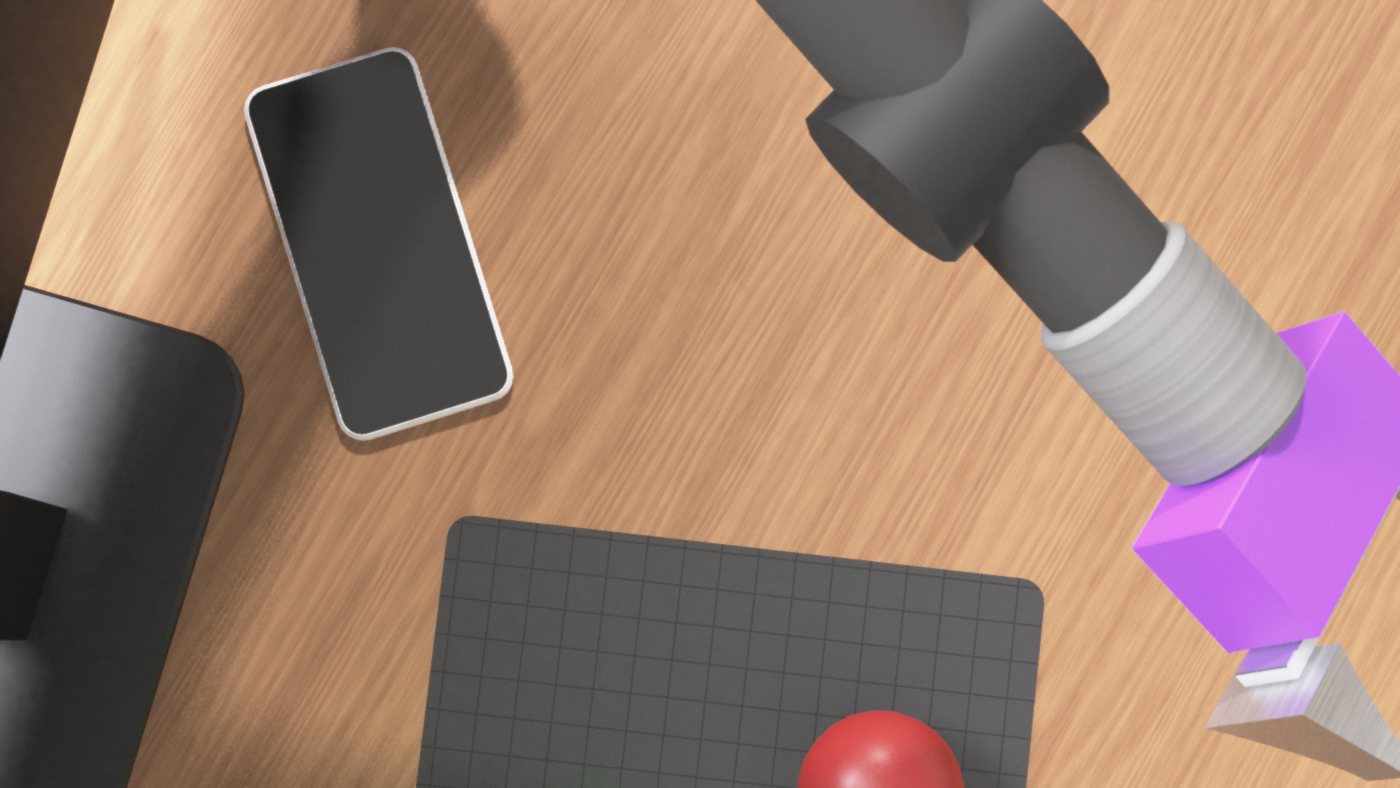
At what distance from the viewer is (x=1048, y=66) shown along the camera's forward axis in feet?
2.298

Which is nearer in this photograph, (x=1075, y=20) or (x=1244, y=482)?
(x=1244, y=482)

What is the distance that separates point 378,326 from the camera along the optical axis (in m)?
1.002

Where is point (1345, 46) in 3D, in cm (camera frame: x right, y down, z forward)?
(27.1, -14.6, 102.9)

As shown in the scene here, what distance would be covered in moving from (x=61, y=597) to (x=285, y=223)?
17.6cm

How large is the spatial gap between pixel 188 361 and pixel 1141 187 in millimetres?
399

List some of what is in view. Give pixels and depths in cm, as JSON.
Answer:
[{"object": "phone", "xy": [378, 244], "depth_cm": 100.6}]

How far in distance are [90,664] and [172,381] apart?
11.8cm

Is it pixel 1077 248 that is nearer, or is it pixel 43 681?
pixel 1077 248

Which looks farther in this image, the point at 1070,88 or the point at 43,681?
the point at 43,681

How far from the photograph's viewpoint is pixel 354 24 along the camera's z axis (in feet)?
3.356

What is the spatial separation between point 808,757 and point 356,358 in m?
0.244

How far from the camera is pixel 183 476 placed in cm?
99.3

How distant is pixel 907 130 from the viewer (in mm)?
696

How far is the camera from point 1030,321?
1015 millimetres

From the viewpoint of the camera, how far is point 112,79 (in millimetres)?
1019

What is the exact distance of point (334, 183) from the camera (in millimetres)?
1008

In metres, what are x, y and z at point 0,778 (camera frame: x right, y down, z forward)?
(-0.279, 0.154, 0.980)
